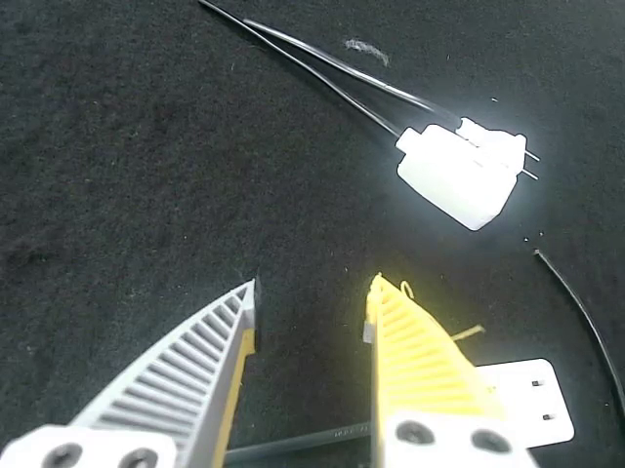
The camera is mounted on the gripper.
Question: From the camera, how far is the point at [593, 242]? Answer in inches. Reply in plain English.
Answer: The z-distance from the camera to the point at [593, 242] is 8.8 inches.

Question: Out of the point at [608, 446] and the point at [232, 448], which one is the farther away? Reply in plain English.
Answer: Given the point at [608, 446] and the point at [232, 448], the farther one from the lens is the point at [608, 446].

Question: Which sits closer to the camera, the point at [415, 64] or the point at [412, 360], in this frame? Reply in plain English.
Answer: Between the point at [415, 64] and the point at [412, 360], the one closer to the camera is the point at [412, 360].

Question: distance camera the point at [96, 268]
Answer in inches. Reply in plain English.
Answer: The camera depth at the point at [96, 268] is 6.6 inches.

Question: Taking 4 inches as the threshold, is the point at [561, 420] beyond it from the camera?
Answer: yes

